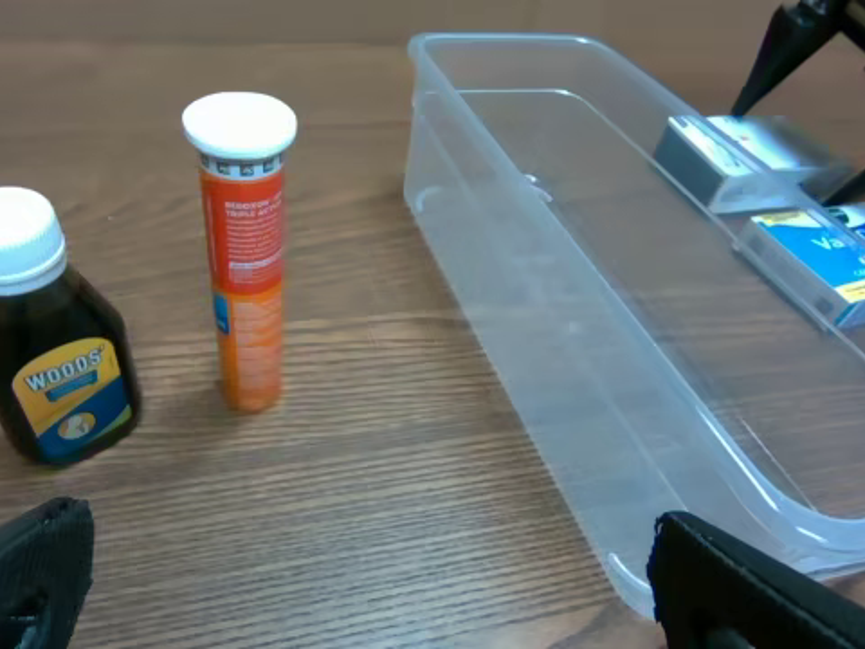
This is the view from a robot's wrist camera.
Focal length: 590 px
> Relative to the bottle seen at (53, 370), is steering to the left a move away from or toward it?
toward
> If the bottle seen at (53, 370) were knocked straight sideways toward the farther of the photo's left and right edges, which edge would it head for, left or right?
right
